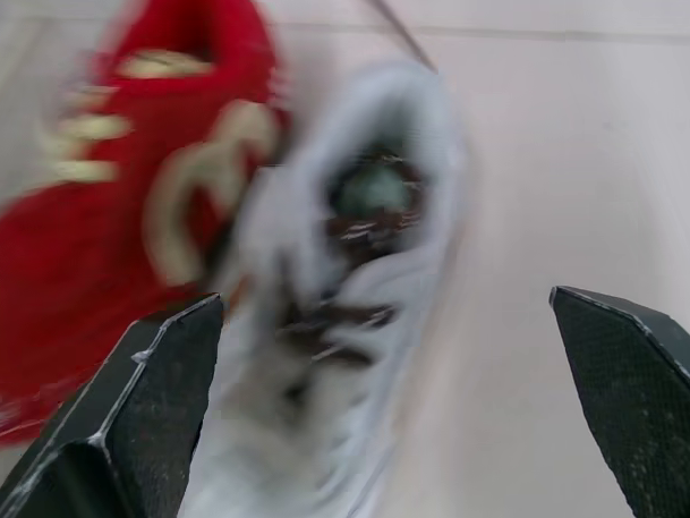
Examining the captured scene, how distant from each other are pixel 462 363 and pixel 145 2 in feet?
0.478

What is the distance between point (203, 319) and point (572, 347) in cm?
7.7

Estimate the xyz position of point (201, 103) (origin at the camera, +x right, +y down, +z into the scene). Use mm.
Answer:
(-43, -46, 131)

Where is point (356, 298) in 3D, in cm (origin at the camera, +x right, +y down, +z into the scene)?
(0.3, 1.0, 11.6)

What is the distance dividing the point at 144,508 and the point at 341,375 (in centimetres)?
5.9

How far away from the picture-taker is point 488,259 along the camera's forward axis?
0.144 m

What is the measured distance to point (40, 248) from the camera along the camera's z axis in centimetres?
11.4

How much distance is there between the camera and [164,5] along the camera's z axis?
0.440ft

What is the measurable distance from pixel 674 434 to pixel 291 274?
0.082 metres

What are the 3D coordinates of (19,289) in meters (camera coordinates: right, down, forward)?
(-0.084, 0.008, 0.113)

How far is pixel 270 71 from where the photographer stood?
147 millimetres

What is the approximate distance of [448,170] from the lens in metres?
0.130

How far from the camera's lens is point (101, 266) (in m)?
0.121

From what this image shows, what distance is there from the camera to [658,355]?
0.066 meters

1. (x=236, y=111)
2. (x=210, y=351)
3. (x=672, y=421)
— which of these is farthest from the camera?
(x=236, y=111)

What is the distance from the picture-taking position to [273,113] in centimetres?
15.3

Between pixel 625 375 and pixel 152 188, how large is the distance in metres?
0.123

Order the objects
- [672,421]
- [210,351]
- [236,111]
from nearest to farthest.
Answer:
[672,421]
[210,351]
[236,111]

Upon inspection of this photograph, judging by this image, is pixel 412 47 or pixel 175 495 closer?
pixel 175 495

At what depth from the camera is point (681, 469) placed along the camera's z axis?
0.201 ft

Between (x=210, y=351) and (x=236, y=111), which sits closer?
(x=210, y=351)

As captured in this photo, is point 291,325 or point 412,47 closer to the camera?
point 291,325

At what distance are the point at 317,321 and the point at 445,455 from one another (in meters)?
0.055
